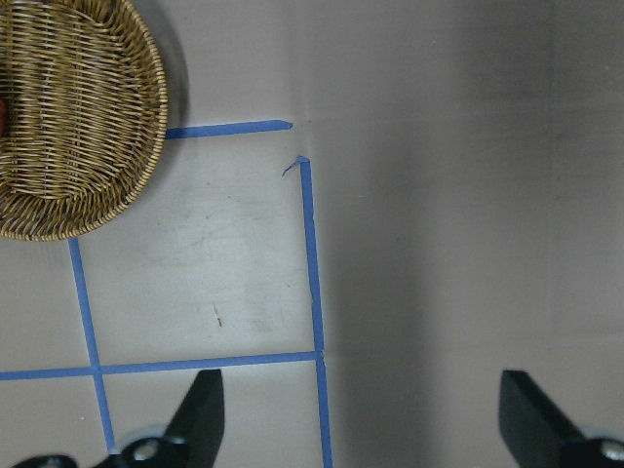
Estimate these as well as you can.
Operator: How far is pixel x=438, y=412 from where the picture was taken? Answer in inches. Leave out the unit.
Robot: 18.9
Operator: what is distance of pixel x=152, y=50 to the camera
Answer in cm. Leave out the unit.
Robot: 37.9
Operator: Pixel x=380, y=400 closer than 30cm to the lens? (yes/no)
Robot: no
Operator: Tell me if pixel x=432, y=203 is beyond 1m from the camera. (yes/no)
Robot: no
